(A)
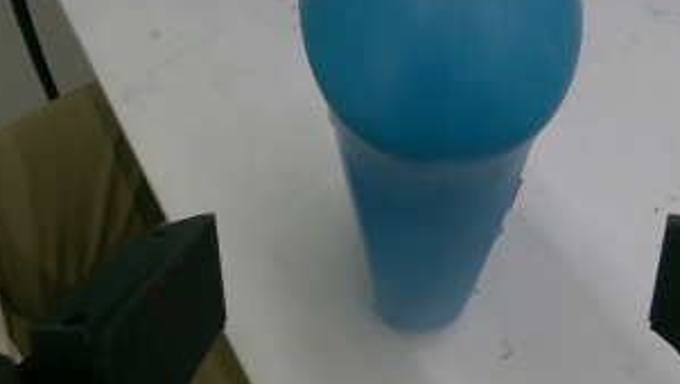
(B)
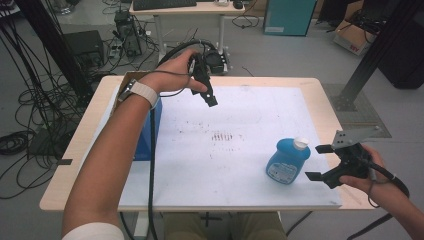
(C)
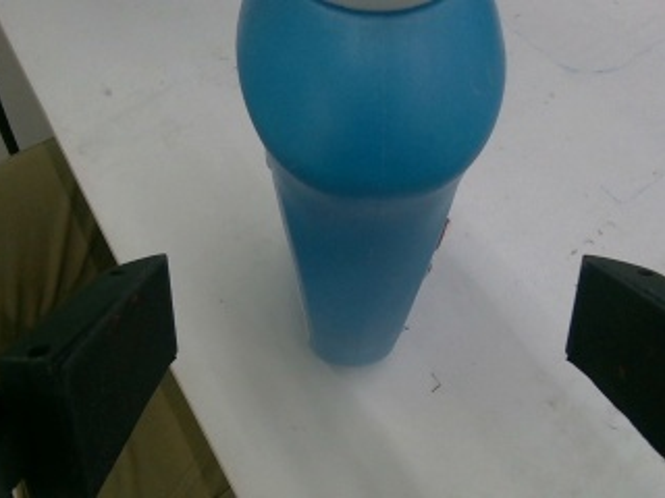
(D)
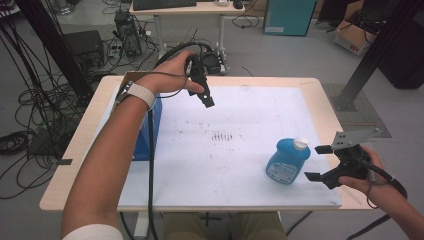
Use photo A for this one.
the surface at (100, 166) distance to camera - 455 mm
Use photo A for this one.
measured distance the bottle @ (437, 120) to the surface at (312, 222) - 173 mm
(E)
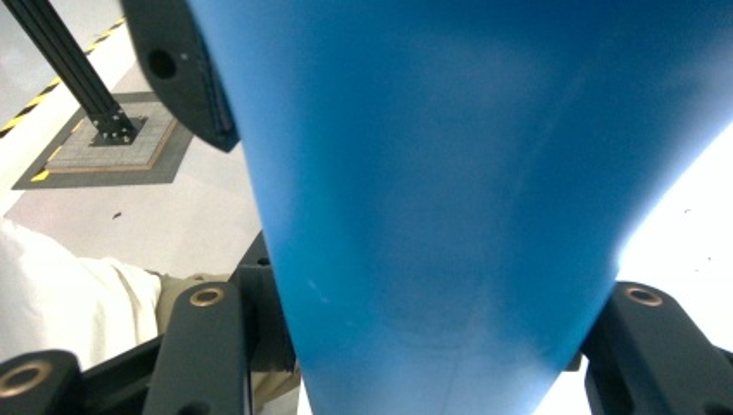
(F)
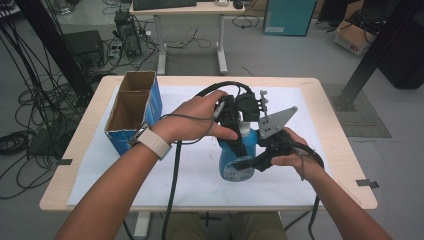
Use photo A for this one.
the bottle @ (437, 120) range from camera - 80 mm
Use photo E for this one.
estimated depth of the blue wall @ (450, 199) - 43 mm
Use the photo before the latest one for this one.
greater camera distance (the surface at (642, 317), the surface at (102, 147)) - The surface at (102, 147)
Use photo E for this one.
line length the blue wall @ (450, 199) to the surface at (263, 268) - 53 mm
